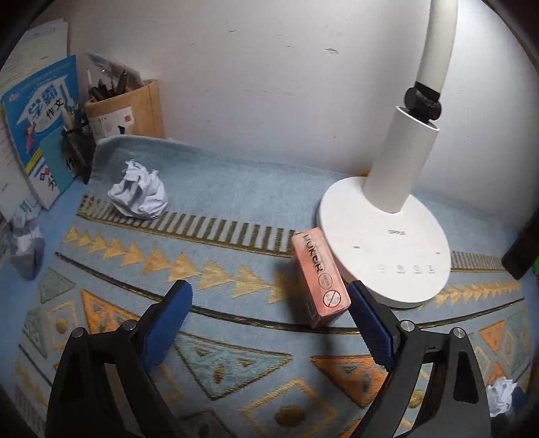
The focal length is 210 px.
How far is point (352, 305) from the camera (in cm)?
10.2
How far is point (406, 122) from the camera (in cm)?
12.4
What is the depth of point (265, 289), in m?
0.144
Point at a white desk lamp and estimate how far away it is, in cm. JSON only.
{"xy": [384, 238], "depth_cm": 16.1}
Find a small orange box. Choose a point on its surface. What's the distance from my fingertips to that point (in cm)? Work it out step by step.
Where the fingertips would meet: pixel (266, 278), depth ≈ 13.1 cm
Small orange box: pixel (328, 300), depth ≈ 10.1 cm
Ahead = object depth - fingertip depth = 10.1 - 13.1 = -3.0 cm
Right of the fingertips ≈ 3.3 cm
Down from the fingertips ≈ 0.5 cm
Distance = sqrt(ahead^2 + right^2 + down^2) = sqrt((-3.0)^2 + 3.3^2 + 0.5^2) = 4.5 cm
